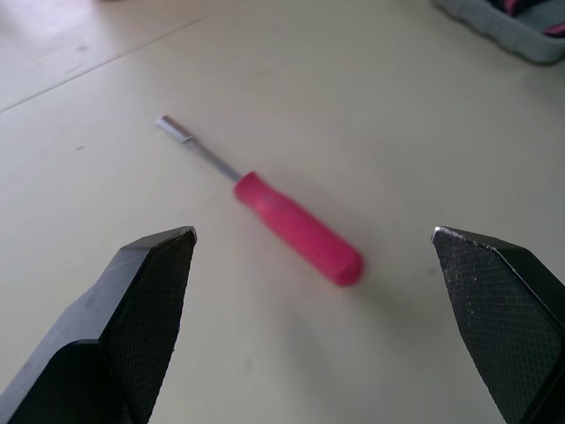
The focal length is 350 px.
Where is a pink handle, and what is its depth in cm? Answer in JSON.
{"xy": [328, 252], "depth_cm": 17.1}
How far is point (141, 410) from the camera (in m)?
0.066
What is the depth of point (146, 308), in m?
0.068
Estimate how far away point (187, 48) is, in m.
0.296
